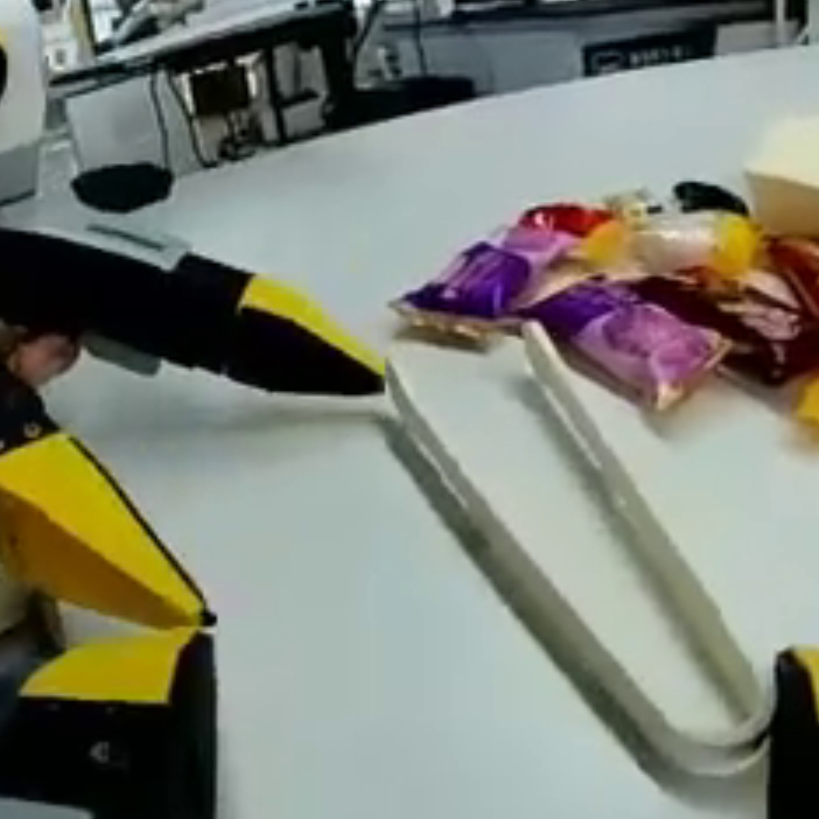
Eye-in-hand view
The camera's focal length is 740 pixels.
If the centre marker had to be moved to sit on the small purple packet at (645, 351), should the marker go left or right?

Right.

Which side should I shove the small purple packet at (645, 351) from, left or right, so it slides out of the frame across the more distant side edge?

Right.

